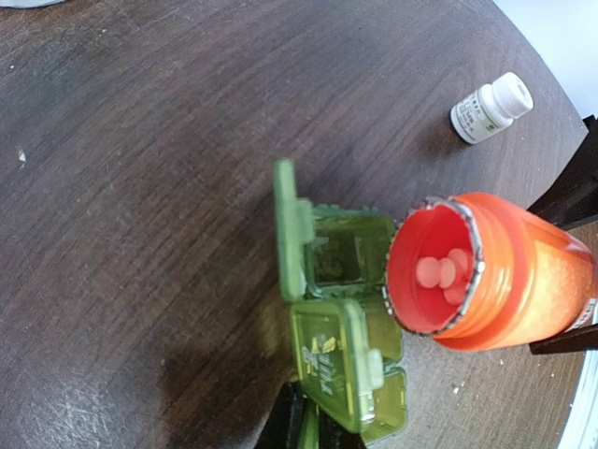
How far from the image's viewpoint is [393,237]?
95 millimetres

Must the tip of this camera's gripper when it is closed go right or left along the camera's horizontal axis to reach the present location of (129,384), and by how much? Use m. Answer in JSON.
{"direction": "left", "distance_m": 0.064}

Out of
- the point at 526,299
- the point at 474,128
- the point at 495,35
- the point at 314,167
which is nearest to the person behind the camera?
the point at 526,299

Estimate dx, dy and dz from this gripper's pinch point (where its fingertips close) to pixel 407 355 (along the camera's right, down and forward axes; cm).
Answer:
(4.5, 0.3, 4.1)

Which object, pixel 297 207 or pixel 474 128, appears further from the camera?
pixel 474 128

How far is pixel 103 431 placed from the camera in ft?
0.27

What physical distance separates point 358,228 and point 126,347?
0.314 ft

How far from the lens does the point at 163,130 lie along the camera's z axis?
113 millimetres

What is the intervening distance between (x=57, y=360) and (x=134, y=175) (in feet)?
0.25

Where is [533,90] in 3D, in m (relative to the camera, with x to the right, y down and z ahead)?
(0.255, -0.162, 0.267)

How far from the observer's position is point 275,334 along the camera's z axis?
11.4cm

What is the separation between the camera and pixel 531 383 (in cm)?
16.8

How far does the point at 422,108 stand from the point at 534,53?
0.34 m

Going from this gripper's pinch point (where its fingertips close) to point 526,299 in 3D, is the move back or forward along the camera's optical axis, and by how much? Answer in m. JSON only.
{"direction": "back", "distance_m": 0.018}

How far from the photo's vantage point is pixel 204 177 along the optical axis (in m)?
0.12

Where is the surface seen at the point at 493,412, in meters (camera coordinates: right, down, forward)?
(0.115, 0.110, 0.149)

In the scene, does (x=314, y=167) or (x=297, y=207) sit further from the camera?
(x=314, y=167)

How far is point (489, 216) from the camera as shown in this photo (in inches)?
3.03

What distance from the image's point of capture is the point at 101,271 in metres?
0.10

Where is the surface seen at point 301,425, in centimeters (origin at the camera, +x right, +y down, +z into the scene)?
(-0.2, 5.0, 7.2)

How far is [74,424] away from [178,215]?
90mm

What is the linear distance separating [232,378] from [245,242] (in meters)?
0.05

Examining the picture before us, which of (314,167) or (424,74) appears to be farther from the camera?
(424,74)

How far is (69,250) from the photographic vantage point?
0.300 ft

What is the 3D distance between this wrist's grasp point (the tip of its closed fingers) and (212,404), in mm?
37

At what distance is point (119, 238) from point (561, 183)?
17.9 centimetres

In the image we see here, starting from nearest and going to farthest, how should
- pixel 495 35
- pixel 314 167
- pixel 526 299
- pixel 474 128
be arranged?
pixel 526 299 < pixel 314 167 < pixel 474 128 < pixel 495 35
